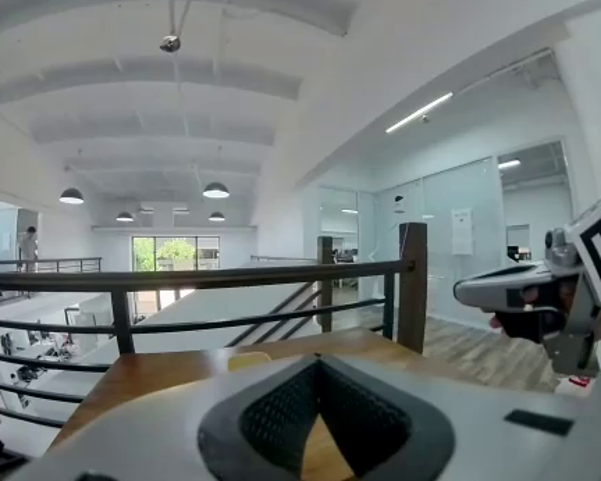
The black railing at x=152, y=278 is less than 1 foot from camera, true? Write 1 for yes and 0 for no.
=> 0
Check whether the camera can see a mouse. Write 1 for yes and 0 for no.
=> 0
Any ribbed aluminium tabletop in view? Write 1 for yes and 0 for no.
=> 0
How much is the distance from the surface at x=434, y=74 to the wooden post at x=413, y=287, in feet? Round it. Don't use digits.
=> five feet
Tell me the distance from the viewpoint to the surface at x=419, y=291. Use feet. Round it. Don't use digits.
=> four feet
